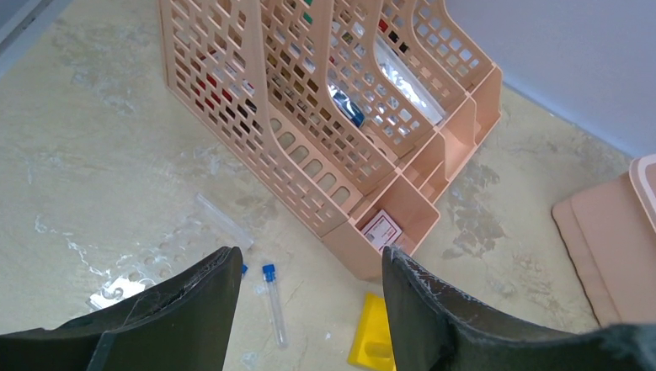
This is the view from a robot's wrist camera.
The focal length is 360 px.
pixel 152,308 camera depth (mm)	81
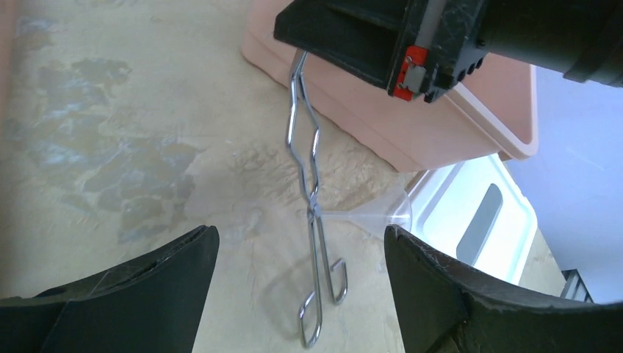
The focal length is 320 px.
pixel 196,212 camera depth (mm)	252
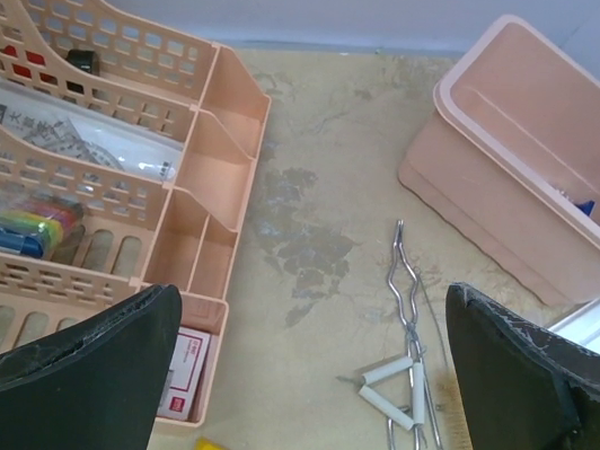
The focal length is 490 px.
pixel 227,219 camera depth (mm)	446
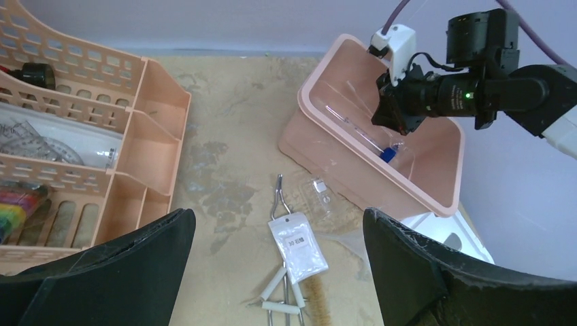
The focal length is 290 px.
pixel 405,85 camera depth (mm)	418
